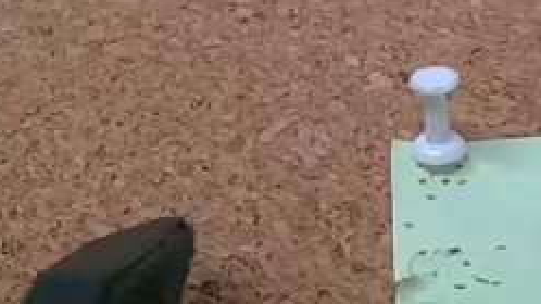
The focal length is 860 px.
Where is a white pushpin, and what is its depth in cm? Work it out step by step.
Position in the image: (437, 148)
Edge pixels: (437, 66), (440, 166)
Size in pixels = sqrt((440 - 437)^2 + (166 - 66)^2) = 100 px
Real size: about 1.4 cm
Distance = focal length * real size / size in pixels = 860 * 1.4 / 100 = 12.0 cm
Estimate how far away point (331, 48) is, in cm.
14.1
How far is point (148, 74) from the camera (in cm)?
13.9
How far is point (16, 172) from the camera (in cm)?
12.5
